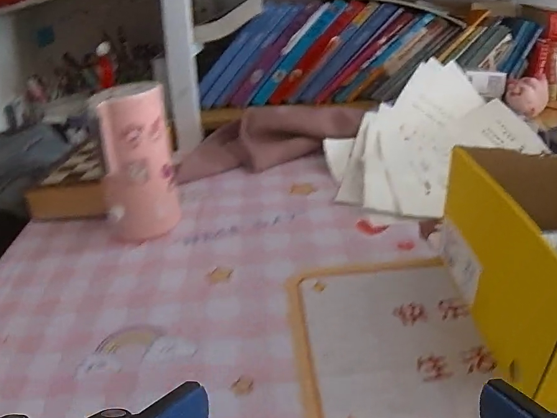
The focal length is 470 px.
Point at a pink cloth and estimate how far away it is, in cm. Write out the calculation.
Position in the image: (281, 134)
Edge pixels: (191, 149), (361, 124)
Span in pixels = √((361 - 191)² + (149 - 124)²) = 172 px
Physical span ≈ 26.0 cm
Depth = focal length · physical span / span in pixels = 470 · 26.0 / 172 = 71.0 cm
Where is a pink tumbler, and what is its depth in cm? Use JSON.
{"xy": [138, 169], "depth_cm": 44.0}
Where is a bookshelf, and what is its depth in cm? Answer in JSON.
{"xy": [375, 31], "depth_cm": 73.4}
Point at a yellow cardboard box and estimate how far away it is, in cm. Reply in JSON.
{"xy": [530, 293], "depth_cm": 29.1}
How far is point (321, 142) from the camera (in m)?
0.683
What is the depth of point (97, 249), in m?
0.473
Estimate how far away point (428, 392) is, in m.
0.326
